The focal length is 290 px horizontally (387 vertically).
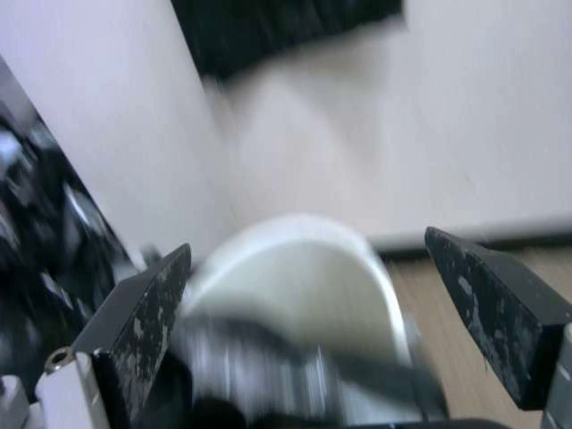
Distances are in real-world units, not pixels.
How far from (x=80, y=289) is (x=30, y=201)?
249 mm

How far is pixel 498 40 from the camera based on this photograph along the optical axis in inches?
15.44

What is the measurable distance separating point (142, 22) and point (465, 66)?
0.510 m

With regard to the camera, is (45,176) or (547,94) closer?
(547,94)

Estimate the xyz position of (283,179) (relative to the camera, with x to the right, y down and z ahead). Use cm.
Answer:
(-0.6, -5.4, 59.1)

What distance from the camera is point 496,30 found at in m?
0.387

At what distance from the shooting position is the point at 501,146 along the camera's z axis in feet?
1.521

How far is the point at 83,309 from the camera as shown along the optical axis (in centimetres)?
66.4

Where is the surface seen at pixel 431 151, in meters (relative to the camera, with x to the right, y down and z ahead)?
(0.248, -0.081, 0.492)

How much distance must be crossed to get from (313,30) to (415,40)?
0.148 metres

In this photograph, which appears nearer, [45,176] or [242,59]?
[242,59]

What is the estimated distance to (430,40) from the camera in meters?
0.408

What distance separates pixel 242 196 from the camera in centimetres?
63.4

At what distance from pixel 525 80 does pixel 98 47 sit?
2.274ft

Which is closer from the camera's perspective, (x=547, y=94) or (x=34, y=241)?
(x=547, y=94)

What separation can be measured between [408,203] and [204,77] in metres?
0.404

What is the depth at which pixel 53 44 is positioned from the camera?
535mm

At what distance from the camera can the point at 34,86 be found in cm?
59.0

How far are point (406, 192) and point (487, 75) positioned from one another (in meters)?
0.187

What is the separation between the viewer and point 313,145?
537mm

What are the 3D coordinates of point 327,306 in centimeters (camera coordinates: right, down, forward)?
(5.5, 9.1, 38.7)
